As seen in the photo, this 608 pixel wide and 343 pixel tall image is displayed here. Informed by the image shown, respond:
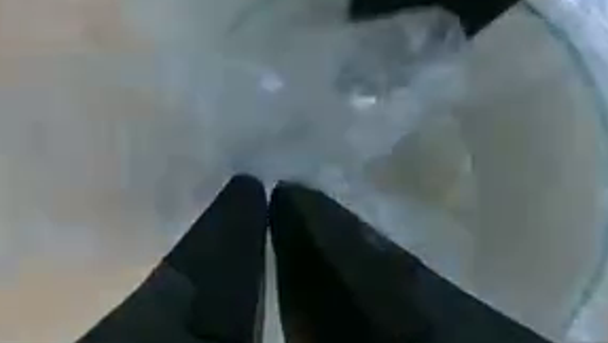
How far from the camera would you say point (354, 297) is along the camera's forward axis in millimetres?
70

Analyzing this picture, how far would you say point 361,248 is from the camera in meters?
0.081

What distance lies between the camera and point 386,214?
0.466ft

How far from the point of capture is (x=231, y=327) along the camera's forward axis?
0.063 metres

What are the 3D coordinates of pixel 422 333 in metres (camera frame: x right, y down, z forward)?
(0.010, 0.014, 0.064)

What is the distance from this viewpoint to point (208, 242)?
0.261ft

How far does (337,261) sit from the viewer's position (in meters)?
0.077

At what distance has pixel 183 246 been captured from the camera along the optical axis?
0.257ft

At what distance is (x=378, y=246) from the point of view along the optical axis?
0.082 meters

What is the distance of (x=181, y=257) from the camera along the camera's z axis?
7.5 cm

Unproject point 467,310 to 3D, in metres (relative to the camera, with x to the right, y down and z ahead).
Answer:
(0.015, 0.013, 0.069)
